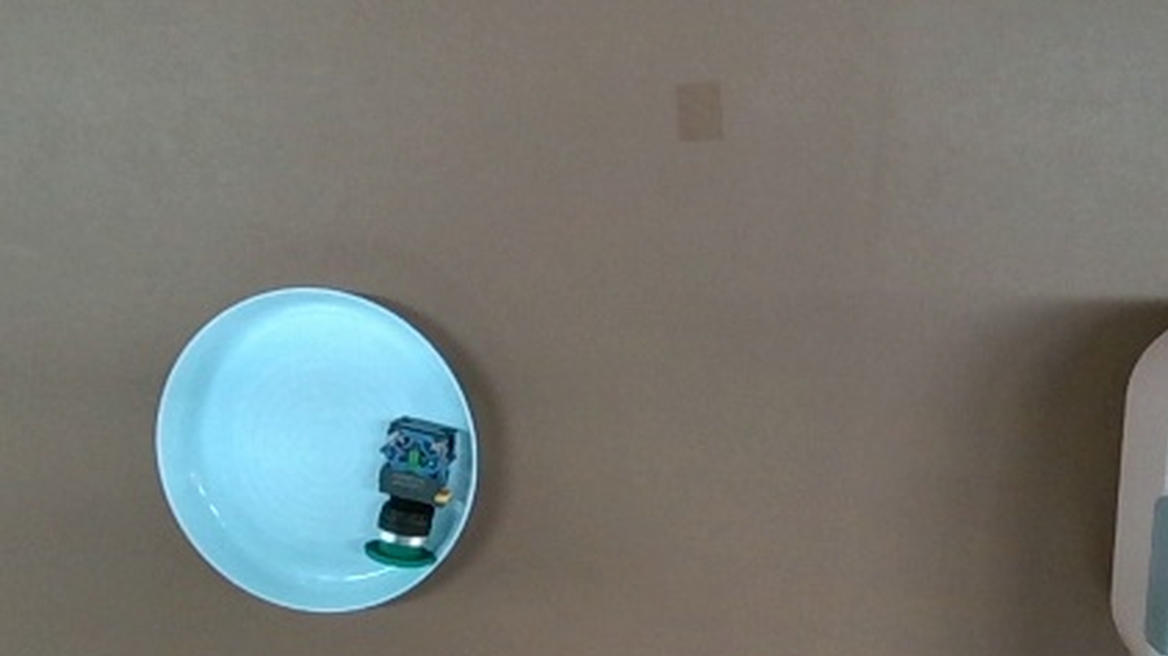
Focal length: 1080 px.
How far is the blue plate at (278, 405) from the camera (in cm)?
61.1
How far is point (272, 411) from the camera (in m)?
0.602
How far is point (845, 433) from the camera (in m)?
0.578
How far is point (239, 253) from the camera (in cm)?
59.4
